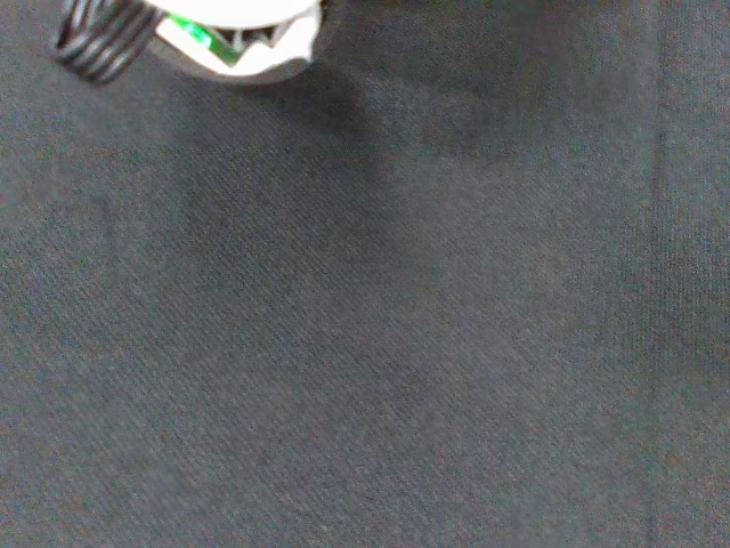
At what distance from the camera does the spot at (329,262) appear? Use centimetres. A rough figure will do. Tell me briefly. Close to 11cm.
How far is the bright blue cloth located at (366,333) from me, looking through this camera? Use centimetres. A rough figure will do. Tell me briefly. I'd need a view that shows the bright blue cloth, and this one doesn't.
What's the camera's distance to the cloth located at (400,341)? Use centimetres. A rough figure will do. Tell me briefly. That's 11cm.
